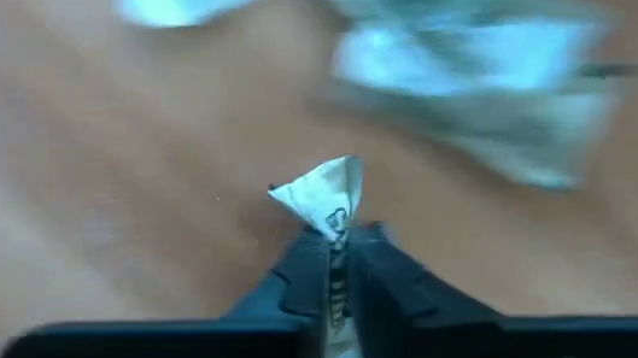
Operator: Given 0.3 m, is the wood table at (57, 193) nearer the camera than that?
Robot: Yes
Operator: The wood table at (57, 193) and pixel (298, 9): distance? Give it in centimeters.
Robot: Roughly 9.0 cm.
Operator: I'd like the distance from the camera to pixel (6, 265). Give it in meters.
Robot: Around 0.124 m.
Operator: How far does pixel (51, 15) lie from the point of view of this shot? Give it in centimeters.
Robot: The depth is 10.2 cm.
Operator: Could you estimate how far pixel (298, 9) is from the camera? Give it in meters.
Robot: Around 0.097 m.
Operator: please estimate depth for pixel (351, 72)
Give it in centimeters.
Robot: I'd say 9.2 cm.
